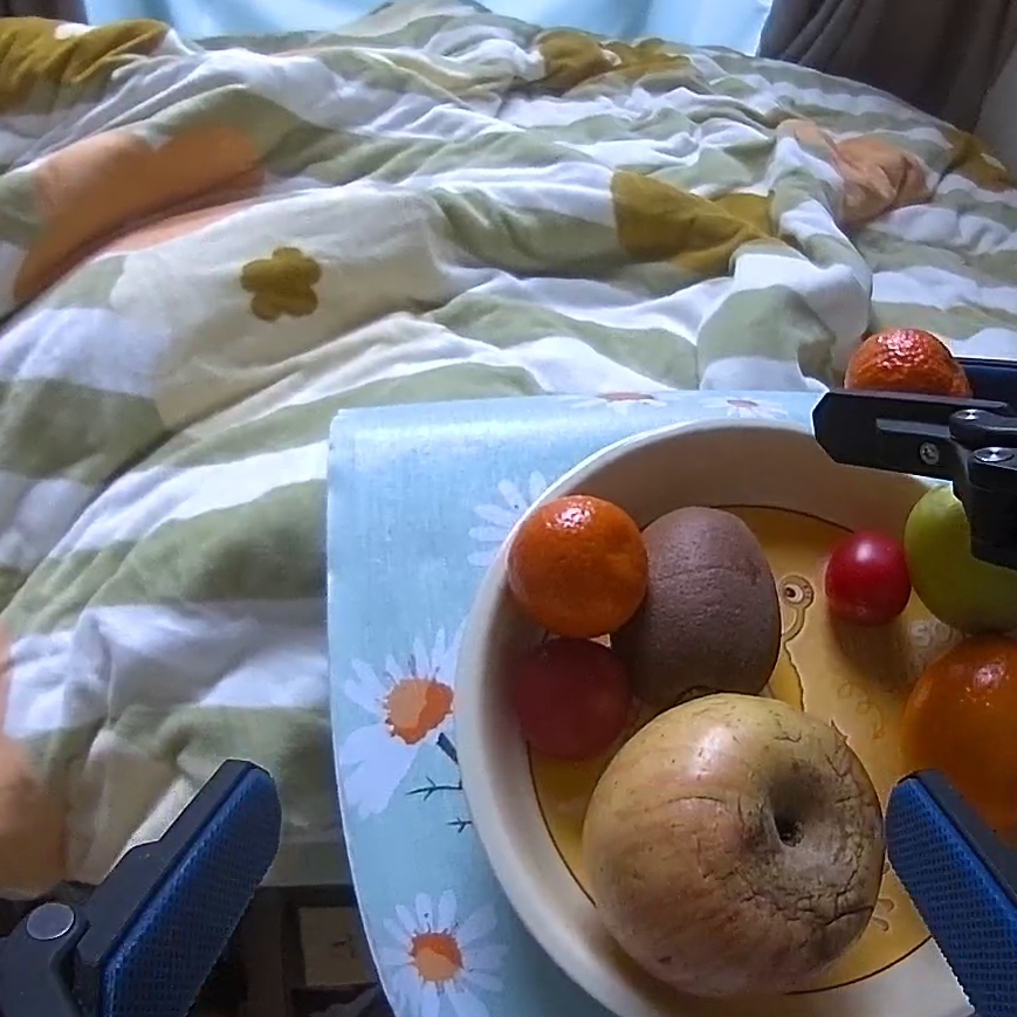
* **the mandarin @ x=575, y=551 aperture needed:** 3.5cm
* **camera proximity the red cherry tomato @ x=867, y=572 vs the white bowl:** The white bowl
* **distance from the mandarin @ x=575, y=551 to the white bowl @ x=893, y=1005:** 15.1cm
